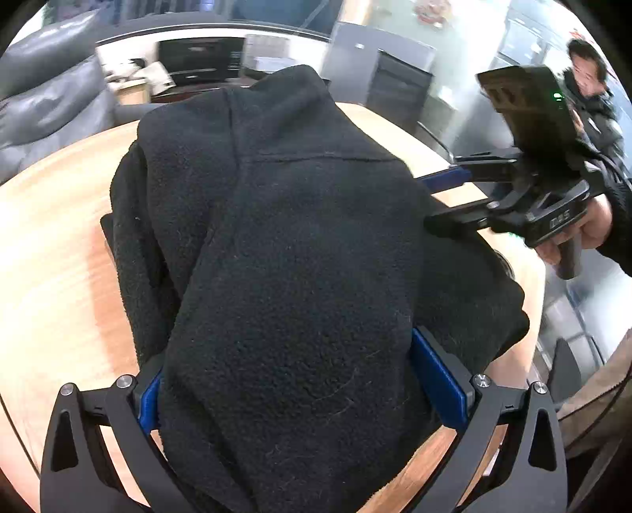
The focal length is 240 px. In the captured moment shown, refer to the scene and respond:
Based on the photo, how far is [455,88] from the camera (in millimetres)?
1026

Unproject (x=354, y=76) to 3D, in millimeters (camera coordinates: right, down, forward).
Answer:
(344, -1369, 1400)

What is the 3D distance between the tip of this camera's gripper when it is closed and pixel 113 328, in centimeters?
14.6

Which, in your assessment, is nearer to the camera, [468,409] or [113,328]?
[468,409]

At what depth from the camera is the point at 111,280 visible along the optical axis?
0.519 ft

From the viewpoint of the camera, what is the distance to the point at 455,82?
1005 millimetres

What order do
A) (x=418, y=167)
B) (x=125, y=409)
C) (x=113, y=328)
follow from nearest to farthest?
(x=125, y=409) → (x=113, y=328) → (x=418, y=167)

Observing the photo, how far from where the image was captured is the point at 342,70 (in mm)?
1436

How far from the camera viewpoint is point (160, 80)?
0.765 m

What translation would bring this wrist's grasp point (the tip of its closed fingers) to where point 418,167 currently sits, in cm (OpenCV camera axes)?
(22.6, -22.8, 30.7)

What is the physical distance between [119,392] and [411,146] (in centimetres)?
65.3

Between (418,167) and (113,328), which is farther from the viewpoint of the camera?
(418,167)

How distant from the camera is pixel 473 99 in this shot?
979mm

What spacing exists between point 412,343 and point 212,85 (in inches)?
55.05

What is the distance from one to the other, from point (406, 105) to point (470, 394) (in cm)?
136.9

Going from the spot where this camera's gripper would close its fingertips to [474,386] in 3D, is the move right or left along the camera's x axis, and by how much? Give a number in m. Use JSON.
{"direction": "right", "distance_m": 0.055}

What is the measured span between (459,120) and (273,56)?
1.268 meters

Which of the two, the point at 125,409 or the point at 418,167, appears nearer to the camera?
the point at 125,409

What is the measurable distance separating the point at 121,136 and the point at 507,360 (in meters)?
0.671

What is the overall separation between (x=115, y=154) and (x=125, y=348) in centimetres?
31.7

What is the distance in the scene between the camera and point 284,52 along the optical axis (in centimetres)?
120.2

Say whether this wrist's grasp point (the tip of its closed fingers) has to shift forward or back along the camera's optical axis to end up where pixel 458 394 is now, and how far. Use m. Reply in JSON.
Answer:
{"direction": "back", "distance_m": 0.072}

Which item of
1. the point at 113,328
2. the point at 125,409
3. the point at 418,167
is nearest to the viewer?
the point at 125,409

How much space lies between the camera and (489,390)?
2.16 inches

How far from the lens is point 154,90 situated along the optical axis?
735 millimetres

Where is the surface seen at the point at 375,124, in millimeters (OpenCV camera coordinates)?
(180, -365, 559)

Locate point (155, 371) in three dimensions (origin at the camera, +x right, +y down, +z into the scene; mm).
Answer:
(-55, 39, 69)
